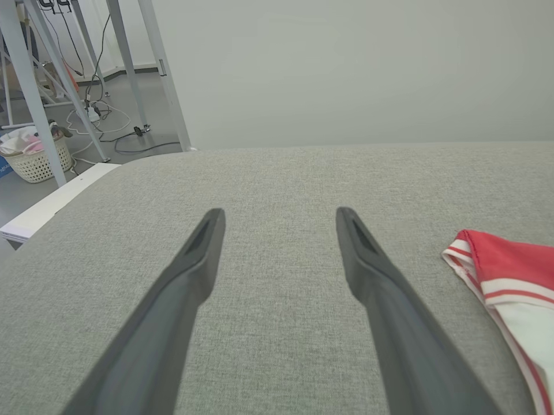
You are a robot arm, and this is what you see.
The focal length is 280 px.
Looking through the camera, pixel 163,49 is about 0.582 m away.
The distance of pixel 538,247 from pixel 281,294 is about 0.192 m.
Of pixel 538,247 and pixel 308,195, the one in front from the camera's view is pixel 538,247.
